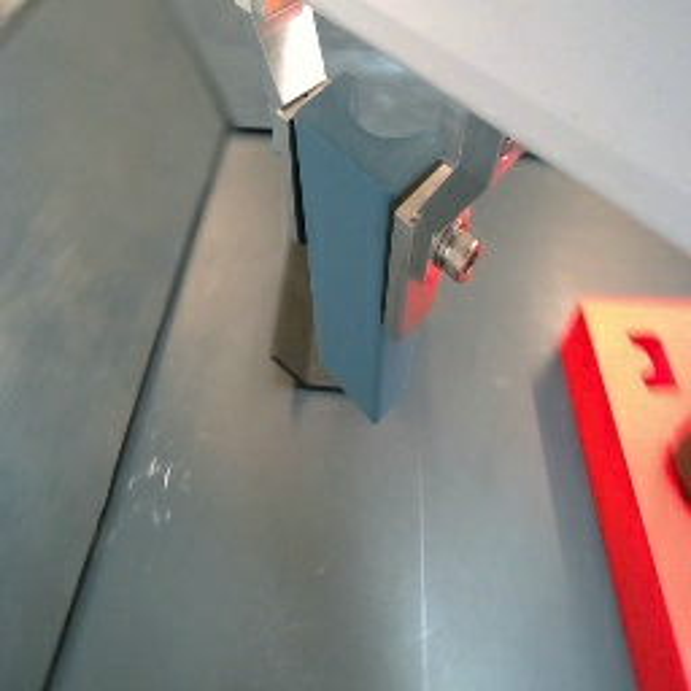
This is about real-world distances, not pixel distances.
From the spot at (576, 414) to the spot at (241, 249) it is 35.3 cm.
From the spot at (341, 249) to the spot at (684, 489) it is 29.6 cm.
From the spot at (643, 265) to the spot at (597, 538) it is 25.2 cm.
Given the spot at (684, 489) and the spot at (341, 249), the farther one from the lens is the spot at (684, 489).
The spot at (643, 265) has a depth from the camera of 44.8 cm.
